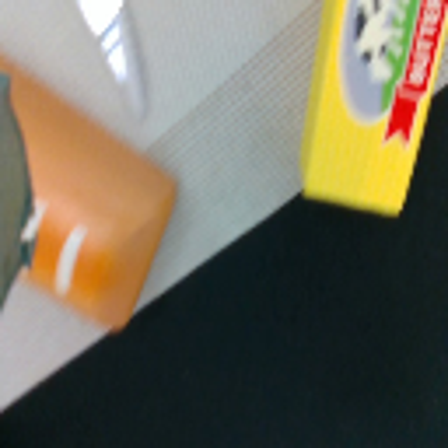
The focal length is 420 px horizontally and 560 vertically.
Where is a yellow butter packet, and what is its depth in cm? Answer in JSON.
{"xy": [376, 61], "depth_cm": 12.8}
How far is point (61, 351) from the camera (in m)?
0.184
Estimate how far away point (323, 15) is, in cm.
13.8
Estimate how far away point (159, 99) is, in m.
0.151
